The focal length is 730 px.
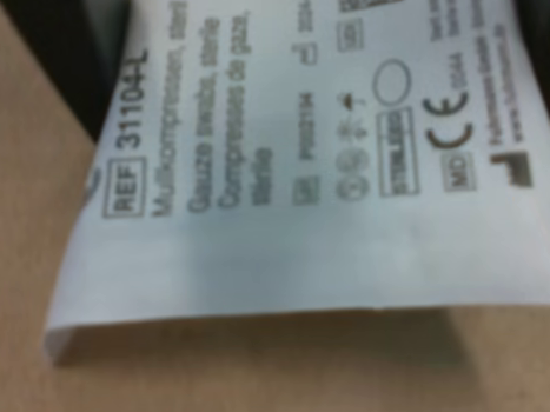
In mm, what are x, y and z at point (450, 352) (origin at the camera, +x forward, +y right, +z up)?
(105, 25, -21)

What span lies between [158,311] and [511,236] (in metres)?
0.042

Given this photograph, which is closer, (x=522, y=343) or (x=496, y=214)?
(x=496, y=214)

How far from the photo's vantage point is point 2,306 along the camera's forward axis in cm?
10.1

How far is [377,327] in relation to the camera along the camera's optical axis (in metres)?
0.105

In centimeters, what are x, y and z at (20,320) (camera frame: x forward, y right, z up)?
(10.1, -3.5, -1.6)

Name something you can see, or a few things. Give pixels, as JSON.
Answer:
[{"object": "flat white sealed packet", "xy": [338, 200]}]

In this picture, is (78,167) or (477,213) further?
(78,167)

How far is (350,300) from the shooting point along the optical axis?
84 mm

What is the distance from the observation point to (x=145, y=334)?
10.1 cm

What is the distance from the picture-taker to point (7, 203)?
0.109 meters

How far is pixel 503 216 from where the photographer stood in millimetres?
86

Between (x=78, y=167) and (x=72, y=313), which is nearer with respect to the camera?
(x=72, y=313)

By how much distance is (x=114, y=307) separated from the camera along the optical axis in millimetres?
87

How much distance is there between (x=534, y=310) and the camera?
0.109 m

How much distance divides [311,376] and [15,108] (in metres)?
0.063

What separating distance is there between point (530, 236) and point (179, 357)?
49 millimetres
